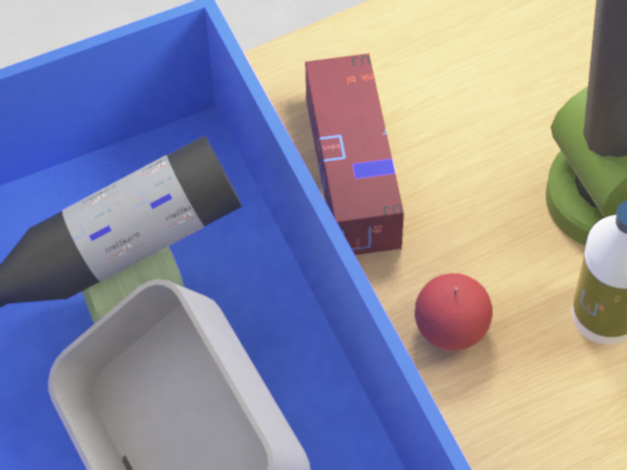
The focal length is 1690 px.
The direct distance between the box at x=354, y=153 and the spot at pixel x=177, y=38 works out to 21 centimetres.
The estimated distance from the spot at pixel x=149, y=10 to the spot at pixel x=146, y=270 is 122 centimetres.
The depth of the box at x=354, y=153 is 172 centimetres.
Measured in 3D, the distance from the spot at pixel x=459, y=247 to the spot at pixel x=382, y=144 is 13 centimetres.
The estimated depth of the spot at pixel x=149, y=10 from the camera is 279 centimetres.
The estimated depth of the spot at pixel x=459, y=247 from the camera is 174 centimetres.
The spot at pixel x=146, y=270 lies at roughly 163 centimetres from the camera.
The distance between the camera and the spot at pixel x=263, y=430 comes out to 147 centimetres.
